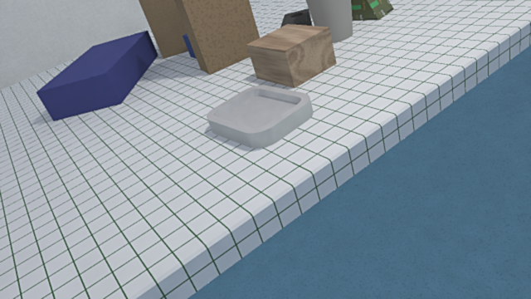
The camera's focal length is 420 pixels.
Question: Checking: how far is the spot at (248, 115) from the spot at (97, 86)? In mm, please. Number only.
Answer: 267

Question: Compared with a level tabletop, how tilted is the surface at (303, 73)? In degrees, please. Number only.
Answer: 90

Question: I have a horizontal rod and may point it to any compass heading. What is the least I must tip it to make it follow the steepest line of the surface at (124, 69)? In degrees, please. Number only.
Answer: 90

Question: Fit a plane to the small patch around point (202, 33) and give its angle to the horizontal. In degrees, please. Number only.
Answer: 90

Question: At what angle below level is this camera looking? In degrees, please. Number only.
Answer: 30

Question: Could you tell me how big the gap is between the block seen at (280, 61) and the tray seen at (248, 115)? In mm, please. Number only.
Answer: 29

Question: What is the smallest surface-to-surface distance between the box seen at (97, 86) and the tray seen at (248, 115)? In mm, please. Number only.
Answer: 208

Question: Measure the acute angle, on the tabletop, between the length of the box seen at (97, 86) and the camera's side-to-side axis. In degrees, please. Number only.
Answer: 88

